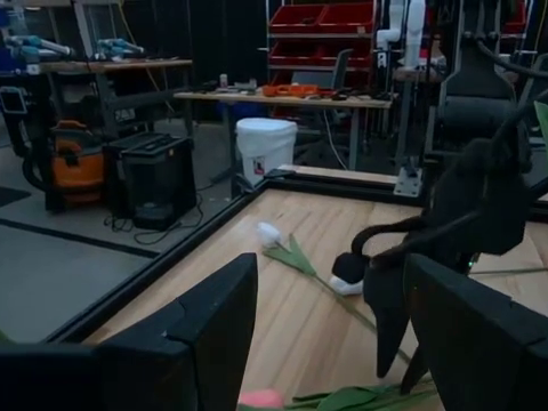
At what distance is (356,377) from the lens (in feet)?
1.199

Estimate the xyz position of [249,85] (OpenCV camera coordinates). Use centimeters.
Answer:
(-21.1, -106.7, 330.6)

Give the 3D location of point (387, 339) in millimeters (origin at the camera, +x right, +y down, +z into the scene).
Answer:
(107, 126, 339)

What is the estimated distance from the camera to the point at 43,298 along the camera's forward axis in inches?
72.21

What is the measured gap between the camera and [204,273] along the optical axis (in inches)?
21.68

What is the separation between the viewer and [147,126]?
145.50 inches

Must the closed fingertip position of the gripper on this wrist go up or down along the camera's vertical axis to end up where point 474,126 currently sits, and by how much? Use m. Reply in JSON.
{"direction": "up", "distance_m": 0.090}

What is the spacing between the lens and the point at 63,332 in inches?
16.65

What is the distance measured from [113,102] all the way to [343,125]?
2078mm

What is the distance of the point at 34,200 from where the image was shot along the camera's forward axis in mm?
2978

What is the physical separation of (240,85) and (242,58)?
0.608 meters

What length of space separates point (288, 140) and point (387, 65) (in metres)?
0.904

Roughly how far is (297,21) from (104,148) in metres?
2.212

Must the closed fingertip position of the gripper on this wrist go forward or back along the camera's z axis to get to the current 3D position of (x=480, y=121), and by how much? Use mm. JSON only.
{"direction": "forward", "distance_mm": 202}

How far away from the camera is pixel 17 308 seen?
177.0cm

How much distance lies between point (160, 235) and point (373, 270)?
2268mm

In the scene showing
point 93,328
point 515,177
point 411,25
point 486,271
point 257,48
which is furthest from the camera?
point 257,48

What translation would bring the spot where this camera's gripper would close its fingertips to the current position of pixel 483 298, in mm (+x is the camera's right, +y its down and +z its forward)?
(24, -1, -36)

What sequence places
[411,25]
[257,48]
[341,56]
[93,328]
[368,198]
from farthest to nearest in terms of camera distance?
[257,48]
[341,56]
[411,25]
[368,198]
[93,328]

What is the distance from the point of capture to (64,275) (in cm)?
201.7

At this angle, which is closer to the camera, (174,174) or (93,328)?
(93,328)

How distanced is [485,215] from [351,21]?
372.0cm

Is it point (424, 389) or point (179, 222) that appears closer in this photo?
point (424, 389)

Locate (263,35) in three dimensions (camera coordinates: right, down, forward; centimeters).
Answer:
(-10.3, -171.3, 375.3)

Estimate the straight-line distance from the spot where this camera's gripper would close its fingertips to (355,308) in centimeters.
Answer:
38.0

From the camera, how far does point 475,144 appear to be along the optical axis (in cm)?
25.0
